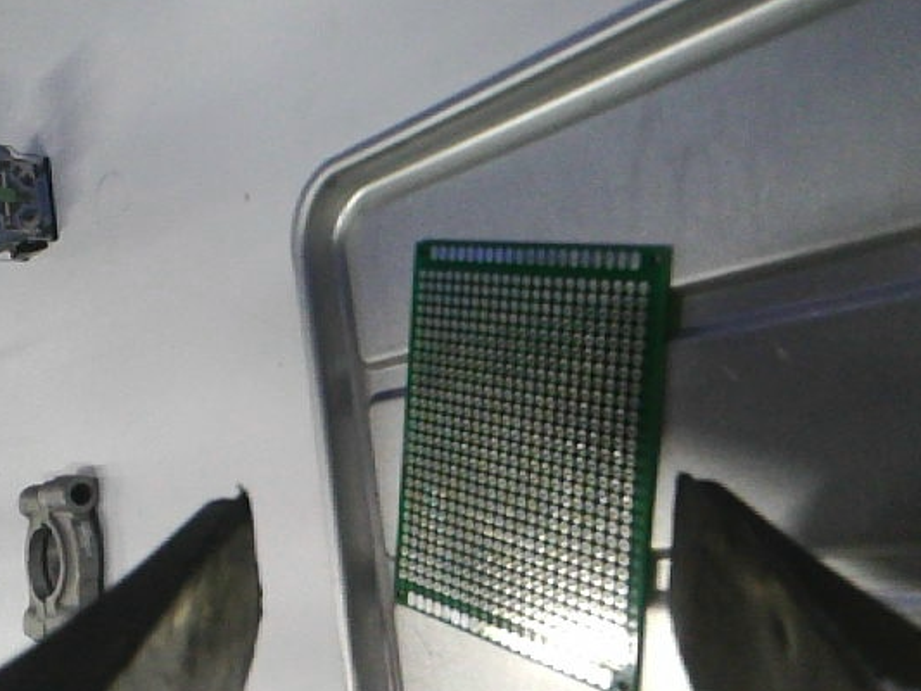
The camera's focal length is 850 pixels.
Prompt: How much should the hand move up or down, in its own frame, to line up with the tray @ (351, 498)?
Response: Down by 1.4 inches.

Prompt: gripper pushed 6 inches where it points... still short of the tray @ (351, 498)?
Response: No.

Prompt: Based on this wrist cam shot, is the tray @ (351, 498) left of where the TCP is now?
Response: Yes.

